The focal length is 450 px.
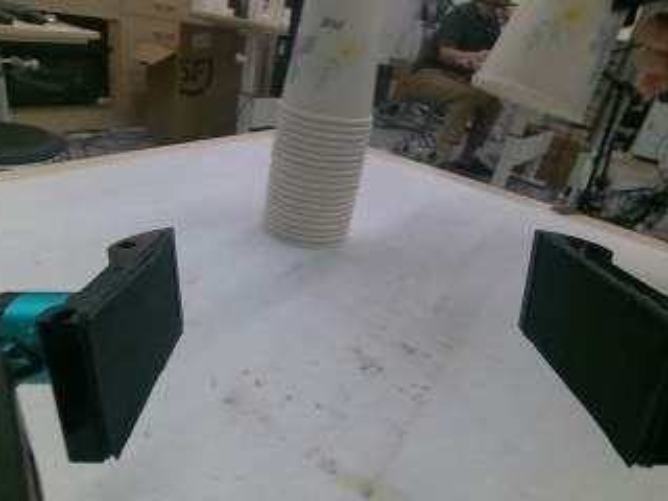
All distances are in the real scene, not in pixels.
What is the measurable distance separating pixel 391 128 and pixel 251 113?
5.311 feet

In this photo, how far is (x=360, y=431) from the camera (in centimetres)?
20.2

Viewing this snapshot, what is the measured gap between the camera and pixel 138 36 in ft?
8.27

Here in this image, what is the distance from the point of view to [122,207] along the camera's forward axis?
35.4 centimetres

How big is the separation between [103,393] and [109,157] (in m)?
0.45

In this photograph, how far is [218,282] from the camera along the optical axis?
0.28m

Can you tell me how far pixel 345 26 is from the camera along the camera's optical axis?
0.960ft

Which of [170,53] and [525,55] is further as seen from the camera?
[170,53]

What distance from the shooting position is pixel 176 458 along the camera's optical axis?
171mm

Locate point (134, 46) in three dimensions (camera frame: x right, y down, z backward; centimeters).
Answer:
(-114.4, -116.8, -252.9)

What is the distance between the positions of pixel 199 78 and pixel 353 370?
259.2 cm

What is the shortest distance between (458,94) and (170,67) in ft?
5.46

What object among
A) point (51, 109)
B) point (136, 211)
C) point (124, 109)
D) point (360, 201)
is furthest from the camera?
point (124, 109)

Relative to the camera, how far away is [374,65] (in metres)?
0.32

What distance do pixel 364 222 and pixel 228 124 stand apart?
2.53 m

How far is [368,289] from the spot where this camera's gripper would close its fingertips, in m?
0.20

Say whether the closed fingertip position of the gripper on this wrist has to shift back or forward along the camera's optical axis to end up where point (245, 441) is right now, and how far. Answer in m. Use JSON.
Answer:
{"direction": "forward", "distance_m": 0.071}

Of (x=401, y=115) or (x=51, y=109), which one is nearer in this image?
(x=51, y=109)

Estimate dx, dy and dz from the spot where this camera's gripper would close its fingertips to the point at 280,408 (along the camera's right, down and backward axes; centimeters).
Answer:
(-2.8, 6.4, -9.0)

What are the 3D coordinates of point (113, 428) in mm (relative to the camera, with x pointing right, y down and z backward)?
(-34, 27, -68)

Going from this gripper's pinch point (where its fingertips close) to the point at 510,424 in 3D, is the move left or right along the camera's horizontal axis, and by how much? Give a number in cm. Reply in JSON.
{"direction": "right", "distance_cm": 8.2}

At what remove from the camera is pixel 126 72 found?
8.350ft

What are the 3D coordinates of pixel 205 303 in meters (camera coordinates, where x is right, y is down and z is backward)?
(-0.076, 0.031, -0.263)

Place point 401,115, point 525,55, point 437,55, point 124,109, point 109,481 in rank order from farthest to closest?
point 401,115 > point 437,55 > point 124,109 > point 525,55 > point 109,481

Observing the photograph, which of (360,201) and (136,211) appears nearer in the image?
(136,211)

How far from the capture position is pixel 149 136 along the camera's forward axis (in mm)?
2605

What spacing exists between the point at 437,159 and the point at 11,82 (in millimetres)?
2421
